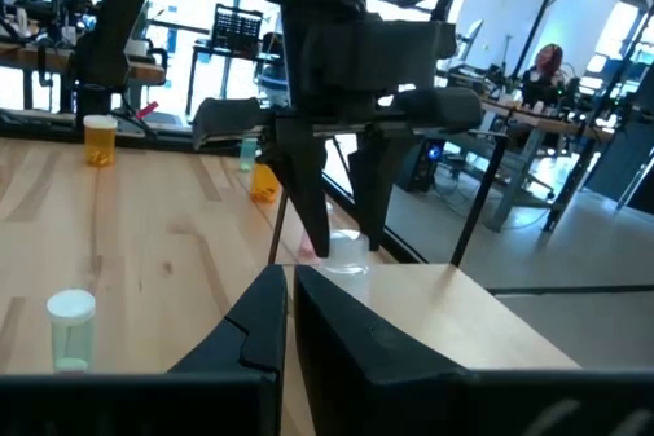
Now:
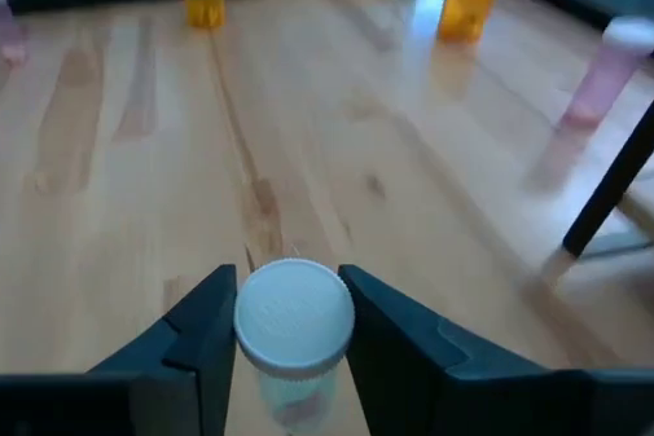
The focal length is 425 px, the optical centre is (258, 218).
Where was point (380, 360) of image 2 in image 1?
on the gripper
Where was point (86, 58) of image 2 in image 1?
[0, 169]
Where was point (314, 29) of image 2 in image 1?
[172, 180]
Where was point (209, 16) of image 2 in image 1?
[100, 159]
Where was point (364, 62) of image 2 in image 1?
[195, 204]
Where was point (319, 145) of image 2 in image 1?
[143, 243]
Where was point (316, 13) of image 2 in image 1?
[178, 171]
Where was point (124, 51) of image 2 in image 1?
[31, 170]
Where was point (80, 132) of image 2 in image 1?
out of view
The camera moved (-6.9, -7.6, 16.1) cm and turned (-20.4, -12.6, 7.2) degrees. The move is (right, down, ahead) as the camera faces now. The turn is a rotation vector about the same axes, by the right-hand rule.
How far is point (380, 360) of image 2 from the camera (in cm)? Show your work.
In image 1: it moves with the camera, so can't triangulate
Estimated depth: about 8.0 cm
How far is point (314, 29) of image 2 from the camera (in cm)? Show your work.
In image 1: (172, 180)
Lens distortion: small
With the camera's turn undone = (172, 180) rotated by (20.4, 12.6, -7.2) degrees = (249, 24)
Parallax in x = 249 - 314 = -65 px
Pixels from centre = 249 - 258 = -9 px
Depth = (focal length * move right - pixels from centre * move ahead) / parallax = (425 * (-6.9) - (-9) * 16.1) / (-65) = (-2932.5 - (-144.9)) / (-65) = -2787.6 / (-65) = 42.9 cm
